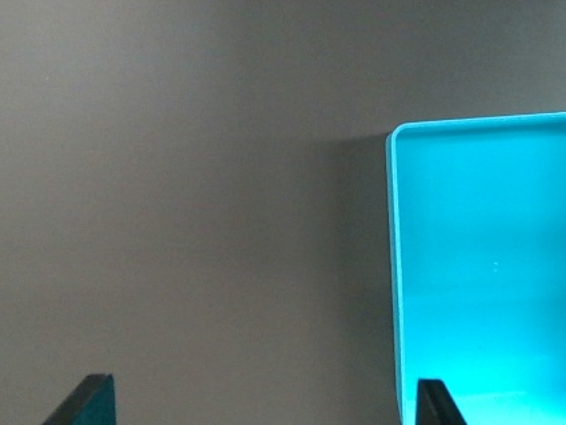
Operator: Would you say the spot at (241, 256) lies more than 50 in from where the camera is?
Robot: no
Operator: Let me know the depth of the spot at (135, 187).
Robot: Somewhere near 21.7 in.
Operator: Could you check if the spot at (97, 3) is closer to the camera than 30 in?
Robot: yes
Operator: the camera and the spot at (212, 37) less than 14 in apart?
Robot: no
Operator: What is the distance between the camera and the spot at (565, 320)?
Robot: The depth is 21.8 in.
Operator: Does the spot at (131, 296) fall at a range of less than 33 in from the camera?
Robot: yes
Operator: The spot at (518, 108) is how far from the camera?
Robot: The camera is 20.3 in from the spot at (518, 108).
